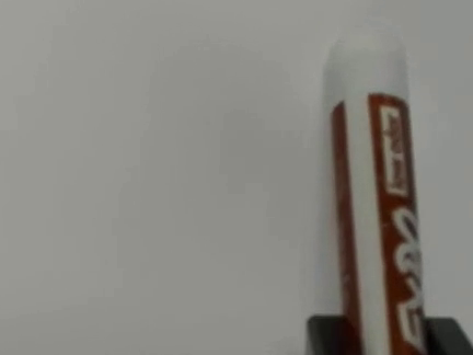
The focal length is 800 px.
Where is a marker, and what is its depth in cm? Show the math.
Position in the image: (366, 67)
Edge pixels: (342, 291), (421, 285)
Span in the image = √((421 - 342)² + (291 - 285)²) = 79 px
Real span ≈ 1.7 cm
Distance = focal length × real span / span in the image = 800 × 1.7 / 79 = 17.2 cm
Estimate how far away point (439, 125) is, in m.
0.205
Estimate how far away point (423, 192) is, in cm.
20.9
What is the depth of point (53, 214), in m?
0.199
